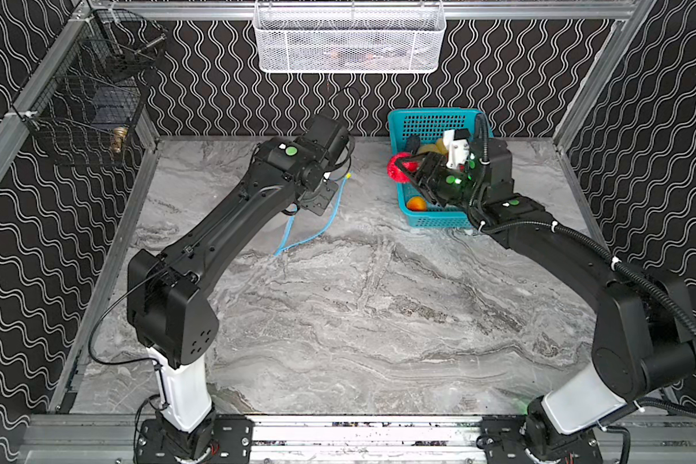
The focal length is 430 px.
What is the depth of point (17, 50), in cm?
73.9
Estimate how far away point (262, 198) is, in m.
0.54
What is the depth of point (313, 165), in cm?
58.2
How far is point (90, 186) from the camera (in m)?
0.97
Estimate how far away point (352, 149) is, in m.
0.68
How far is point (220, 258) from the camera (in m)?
0.58
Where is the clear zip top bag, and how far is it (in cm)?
(306, 225), 106.1 cm
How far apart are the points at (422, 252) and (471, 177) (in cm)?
34.5
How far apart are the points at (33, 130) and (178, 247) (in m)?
0.44
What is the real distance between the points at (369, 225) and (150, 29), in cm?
69.3
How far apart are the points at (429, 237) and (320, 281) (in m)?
0.28
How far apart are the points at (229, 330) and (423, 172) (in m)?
0.51
